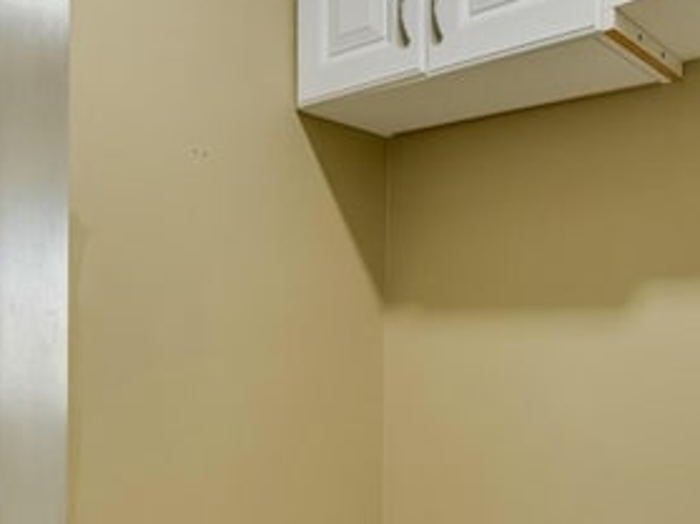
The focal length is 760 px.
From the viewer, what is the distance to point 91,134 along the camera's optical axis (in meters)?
1.24

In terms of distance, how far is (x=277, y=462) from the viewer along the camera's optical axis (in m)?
1.53

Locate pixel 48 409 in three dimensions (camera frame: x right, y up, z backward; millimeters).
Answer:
(-516, -254, -1223)

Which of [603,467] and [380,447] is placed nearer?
[603,467]

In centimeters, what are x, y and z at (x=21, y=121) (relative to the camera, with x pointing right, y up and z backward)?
(-60, 25, -134)

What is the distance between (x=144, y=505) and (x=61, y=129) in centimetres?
66

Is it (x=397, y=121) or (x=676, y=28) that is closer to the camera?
(x=676, y=28)

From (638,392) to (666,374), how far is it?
59 millimetres

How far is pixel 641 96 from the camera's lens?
1.54 meters

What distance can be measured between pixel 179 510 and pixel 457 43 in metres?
0.96

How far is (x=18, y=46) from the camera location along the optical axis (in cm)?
135

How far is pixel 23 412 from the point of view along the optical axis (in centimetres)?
129

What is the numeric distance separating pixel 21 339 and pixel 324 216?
695mm

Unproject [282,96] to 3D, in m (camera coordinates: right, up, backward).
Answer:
(-0.15, 0.34, -1.59)

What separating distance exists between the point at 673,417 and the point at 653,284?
0.25 meters

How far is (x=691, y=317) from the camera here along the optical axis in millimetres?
1458

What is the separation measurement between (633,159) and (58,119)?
1071mm

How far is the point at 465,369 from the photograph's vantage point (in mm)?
1697

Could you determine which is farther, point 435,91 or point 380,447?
point 380,447

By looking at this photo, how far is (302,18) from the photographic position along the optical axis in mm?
1593

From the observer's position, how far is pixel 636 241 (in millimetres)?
1526
